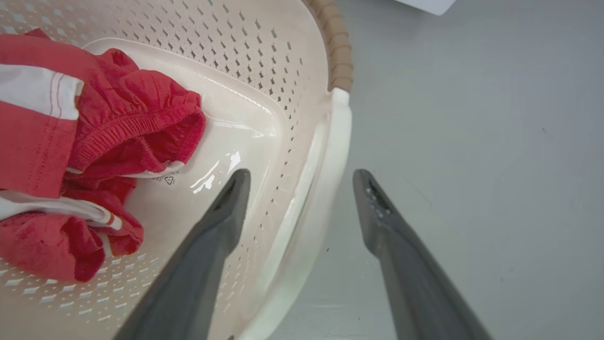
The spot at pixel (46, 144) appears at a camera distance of 18cm.
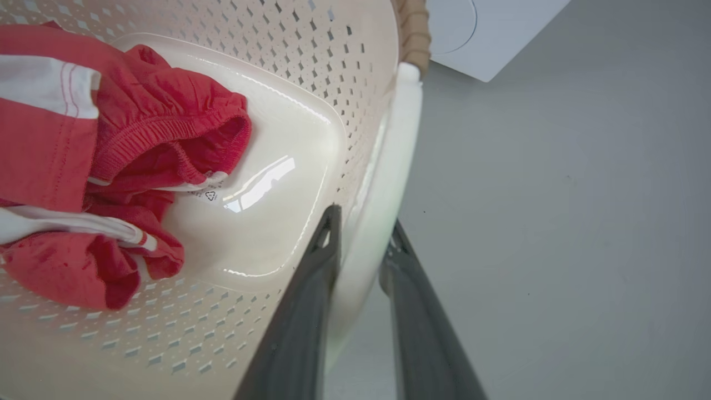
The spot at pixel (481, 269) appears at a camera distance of 35cm.
